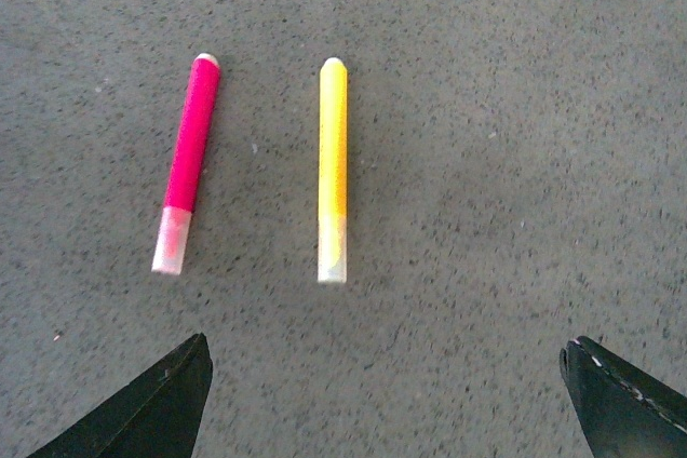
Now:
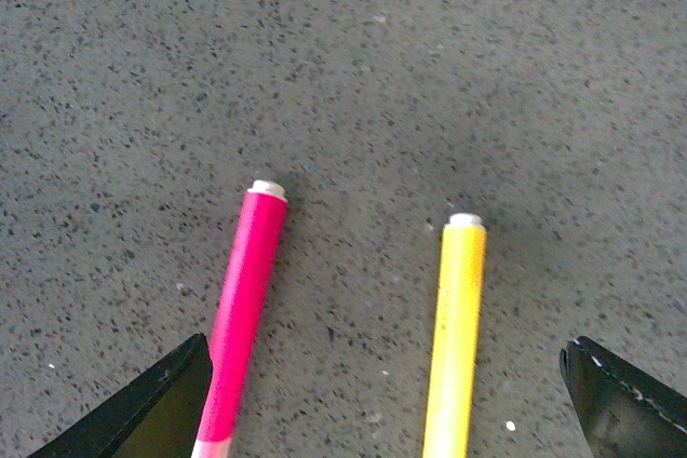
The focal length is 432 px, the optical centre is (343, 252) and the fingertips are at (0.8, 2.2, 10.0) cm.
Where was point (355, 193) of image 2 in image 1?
[264, 62]
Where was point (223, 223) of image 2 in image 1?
[182, 88]
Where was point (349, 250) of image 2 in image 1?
[262, 96]
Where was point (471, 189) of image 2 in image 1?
[339, 52]
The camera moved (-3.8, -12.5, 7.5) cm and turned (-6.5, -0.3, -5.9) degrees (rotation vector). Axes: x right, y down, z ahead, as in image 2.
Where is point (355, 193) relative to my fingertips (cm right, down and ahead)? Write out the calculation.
In image 1: (264, 62)
Lens distortion: small
With the camera's turn undone = (264, 62) rotated by (6.5, 0.3, 5.9) degrees = (285, -7)
Disparity in y = -7 - 193 = -200 px
Pixels from centre = -7 - 252 = -259 px
Depth = (focal length * move down - pixels from centre * move ahead) / disparity = (432 * (-12.5) - (-259) * 7.5) / (-200) = (-5400 - (-1942.5)) / (-200) = -3457.5 / (-200) = 17.3 cm
Right of the camera = (x - centre x) * depth / focal length = (355 - 343) * 17.3 / 432 = 0.5 cm
Down from the camera = (y - centre y) * depth / focal length = (193 - 252) * 17.3 / 432 = -2.4 cm
From the fingertips = (right, down, depth) - fingertips = (0.5, -2.4, 17.3) - (0.8, 2.2, 10.0) = (-0.3, -4.6, 7.3) cm
Between the fingers? no
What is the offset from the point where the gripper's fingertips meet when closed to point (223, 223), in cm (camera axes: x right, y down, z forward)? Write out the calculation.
In image 1: (182, 88)
Lens distortion: small
With the camera's turn undone = (182, 88) rotated by (6.5, 0.3, 5.9) degrees = (197, 13)
Disparity in y = 13 - 223 = -210 px
Pixels from centre = 13 - 252 = -239 px
Depth = (focal length * move down - pixels from centre * move ahead) / disparity = (432 * (-12.5) - (-239) * 7.5) / (-210) = (-5400 - (-1792.5)) / (-210) = -3607.5 / (-210) = 17.2 cm
Right of the camera = (x - centre x) * depth / focal length = (223 - 343) * 17.2 / 432 = -4.8 cm
Down from the camera = (y - centre y) * depth / focal length = (223 - 252) * 17.2 / 432 = -1.2 cm
From the fingertips = (right, down, depth) - fingertips = (-4.8, -1.2, 17.2) - (0.8, 2.2, 10.0) = (-5.6, -3.4, 7.2) cm
Between the fingers? no
